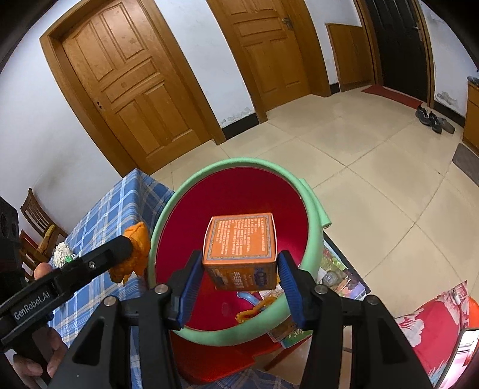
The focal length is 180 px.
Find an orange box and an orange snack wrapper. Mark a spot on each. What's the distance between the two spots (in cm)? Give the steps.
Orange box: at (240, 243), depth ≈ 11.7 cm
Orange snack wrapper: at (138, 235), depth ≈ 13.9 cm
Gap in the image plane ≈ 8.6 cm
Depth gap = 13.9 - 11.7 = 2.2 cm
Total distance = √(gap in the image plane² + depth gap²) = √(8.6² + 2.2²) = 8.9 cm
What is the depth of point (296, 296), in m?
0.078
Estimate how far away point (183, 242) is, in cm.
31.2
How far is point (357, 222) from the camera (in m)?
0.685
